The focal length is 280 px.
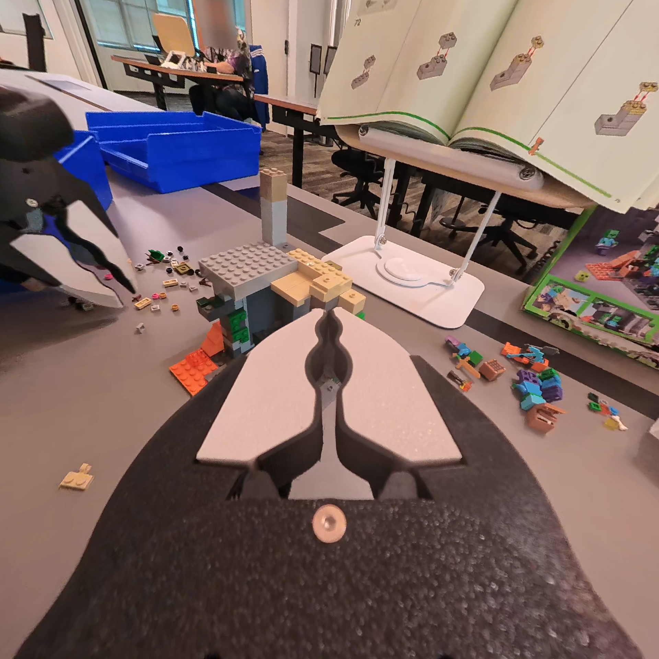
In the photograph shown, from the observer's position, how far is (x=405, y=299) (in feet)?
1.239

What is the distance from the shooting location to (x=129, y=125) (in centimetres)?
61.3

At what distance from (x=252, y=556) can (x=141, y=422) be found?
0.222 metres

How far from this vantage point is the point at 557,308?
0.368 meters

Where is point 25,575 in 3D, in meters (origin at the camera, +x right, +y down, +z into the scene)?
(-0.164, 0.133, 0.149)

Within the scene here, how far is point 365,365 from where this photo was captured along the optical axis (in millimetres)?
92

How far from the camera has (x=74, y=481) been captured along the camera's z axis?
0.180 m

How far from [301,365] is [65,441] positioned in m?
0.223

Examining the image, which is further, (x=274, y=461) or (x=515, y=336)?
(x=515, y=336)

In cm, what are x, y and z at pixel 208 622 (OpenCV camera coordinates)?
(-1.7, 4.2, 3.9)

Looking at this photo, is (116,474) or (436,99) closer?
(116,474)

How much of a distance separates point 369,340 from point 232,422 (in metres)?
0.055

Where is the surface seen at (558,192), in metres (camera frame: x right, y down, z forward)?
(0.215, -0.129, 0.260)

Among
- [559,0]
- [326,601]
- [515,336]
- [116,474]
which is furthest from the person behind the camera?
[515,336]

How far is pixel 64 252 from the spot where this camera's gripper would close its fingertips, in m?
0.252

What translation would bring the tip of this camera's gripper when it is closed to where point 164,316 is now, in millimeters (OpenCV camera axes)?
(-182, -5, 161)

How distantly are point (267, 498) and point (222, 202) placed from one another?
0.620 metres

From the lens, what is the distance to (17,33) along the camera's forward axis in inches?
194.76

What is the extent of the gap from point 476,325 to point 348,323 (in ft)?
1.014

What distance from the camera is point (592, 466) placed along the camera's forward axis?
23.5cm

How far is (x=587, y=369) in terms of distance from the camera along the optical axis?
325 mm

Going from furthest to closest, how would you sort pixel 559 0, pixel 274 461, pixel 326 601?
pixel 559 0 > pixel 274 461 > pixel 326 601

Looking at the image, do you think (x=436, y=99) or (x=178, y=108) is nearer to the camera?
(x=436, y=99)

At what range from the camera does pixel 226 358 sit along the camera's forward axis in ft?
0.883

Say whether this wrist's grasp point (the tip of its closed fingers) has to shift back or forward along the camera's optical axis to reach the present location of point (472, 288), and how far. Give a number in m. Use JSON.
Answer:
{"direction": "forward", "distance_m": 0.277}

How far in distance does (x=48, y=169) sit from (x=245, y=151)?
0.519 m

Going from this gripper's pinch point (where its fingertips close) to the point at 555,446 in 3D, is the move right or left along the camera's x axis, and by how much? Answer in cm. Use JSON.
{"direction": "right", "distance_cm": 20.0}
